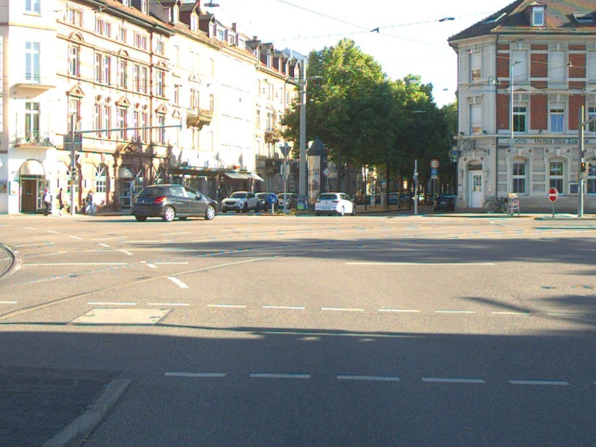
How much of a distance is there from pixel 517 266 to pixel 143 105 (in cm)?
5863

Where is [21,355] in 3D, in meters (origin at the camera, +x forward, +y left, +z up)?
(7.41, 2.29, -1.04)

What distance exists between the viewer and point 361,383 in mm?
7010

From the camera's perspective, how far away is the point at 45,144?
57939 mm

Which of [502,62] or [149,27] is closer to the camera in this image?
[502,62]

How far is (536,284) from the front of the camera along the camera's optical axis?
13809mm

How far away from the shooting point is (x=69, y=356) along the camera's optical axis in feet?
24.8

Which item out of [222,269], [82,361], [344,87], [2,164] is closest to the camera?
[82,361]

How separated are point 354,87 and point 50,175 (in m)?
24.7

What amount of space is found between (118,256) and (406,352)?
11.0 meters

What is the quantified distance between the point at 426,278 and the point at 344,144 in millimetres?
59749

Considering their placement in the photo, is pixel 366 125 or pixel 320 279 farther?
pixel 366 125

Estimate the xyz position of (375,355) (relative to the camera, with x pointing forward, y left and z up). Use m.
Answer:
(8.00, -0.70, -1.13)

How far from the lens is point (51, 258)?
17.4 m

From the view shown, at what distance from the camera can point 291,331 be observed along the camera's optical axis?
9.11 metres

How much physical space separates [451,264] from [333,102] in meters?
50.3

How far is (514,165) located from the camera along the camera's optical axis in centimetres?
5823

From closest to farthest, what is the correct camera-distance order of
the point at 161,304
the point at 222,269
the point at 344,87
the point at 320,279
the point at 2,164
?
the point at 161,304
the point at 320,279
the point at 222,269
the point at 2,164
the point at 344,87

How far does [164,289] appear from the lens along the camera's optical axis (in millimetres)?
12252

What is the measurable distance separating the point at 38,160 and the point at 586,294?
50.7 meters

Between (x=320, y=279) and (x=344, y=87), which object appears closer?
(x=320, y=279)

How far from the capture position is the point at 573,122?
5747 centimetres

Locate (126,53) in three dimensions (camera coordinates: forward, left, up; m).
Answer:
(68.61, 13.35, 12.64)
